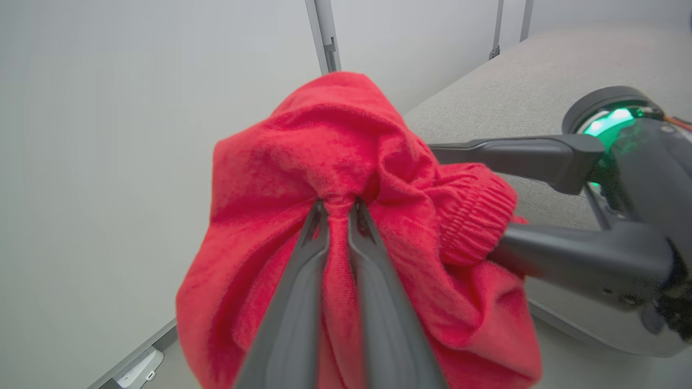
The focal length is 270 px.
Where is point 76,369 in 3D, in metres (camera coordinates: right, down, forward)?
(-0.525, 0.360, 0.480)

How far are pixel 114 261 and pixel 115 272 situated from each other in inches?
0.91

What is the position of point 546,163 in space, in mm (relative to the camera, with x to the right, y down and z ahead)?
(85, -9, 109)

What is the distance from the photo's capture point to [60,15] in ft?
1.107

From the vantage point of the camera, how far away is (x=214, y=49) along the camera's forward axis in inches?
19.26

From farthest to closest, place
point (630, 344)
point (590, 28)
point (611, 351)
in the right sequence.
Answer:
point (590, 28)
point (611, 351)
point (630, 344)

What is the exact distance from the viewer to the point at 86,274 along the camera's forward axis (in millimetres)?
453

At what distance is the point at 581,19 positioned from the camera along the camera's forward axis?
1051 mm

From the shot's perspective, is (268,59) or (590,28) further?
(590,28)

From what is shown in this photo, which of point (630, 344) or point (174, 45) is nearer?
point (630, 344)

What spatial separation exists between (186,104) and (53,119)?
0.188 metres

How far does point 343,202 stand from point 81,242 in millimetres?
571

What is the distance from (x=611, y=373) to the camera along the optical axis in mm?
417

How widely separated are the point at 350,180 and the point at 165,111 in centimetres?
50.8

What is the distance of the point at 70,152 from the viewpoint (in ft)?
1.281

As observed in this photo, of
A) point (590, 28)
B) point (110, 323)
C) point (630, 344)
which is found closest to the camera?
point (630, 344)

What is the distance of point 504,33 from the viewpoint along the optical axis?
135.1 cm

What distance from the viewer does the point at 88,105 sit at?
0.390 m

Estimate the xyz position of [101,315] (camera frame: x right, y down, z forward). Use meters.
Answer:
(-0.468, 0.250, 0.487)

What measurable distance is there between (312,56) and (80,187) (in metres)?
0.525

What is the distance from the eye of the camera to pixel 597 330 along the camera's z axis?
36.2cm

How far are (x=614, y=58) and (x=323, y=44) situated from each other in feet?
2.185

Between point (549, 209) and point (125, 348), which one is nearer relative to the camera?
point (549, 209)
